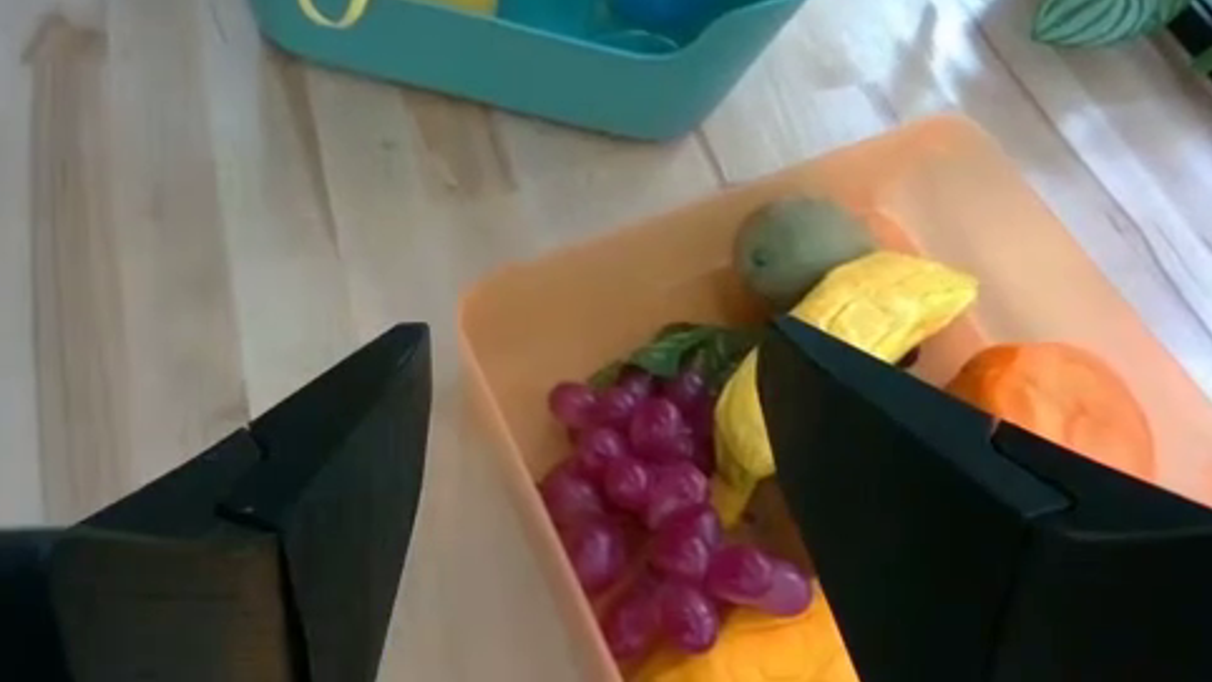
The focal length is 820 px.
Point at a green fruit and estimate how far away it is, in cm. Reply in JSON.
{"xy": [800, 242], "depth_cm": 31.7}
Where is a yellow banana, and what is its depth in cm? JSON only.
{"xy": [853, 313], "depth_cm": 28.6}
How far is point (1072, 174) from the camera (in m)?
0.446
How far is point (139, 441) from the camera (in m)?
0.308
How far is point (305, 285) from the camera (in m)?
0.349
